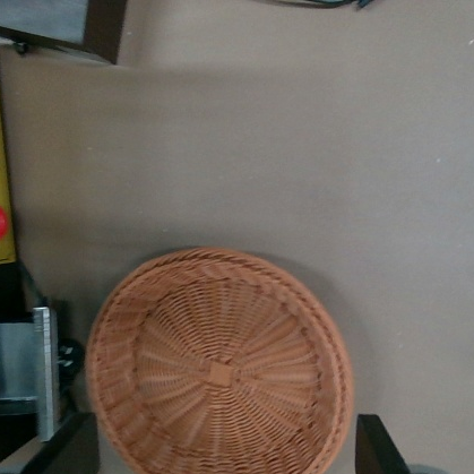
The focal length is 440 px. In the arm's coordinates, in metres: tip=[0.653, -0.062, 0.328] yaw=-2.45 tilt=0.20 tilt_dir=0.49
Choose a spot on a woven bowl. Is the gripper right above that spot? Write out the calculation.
Woven bowl: pixel (218, 367)
Where the gripper would land: (302, 296)
Error right in the picture ≈ -0.097 m
Error up in the picture ≈ -0.089 m
Picture right, in the arm's axes = (cos(yaw), sin(yaw)) = (cos(-2.45), sin(-2.45)) = (-0.770, -0.638)
Picture up, in the arm's axes = (-sin(yaw), cos(yaw)) = (0.638, -0.770)
Move = error right × picture right + error up × picture up = -0.097 × (-0.770, -0.638) + (-0.089) × (0.638, -0.770) = (0.018, 0.130) m
Goal = tip + move = (0.653, -0.062) + (0.018, 0.130) = (0.671, 0.068) m
Distance to move = √(0.018² + 0.130²) = 0.131 m
Lined up (within 0.02 m)? 0.131 ≥ 0.02, so no
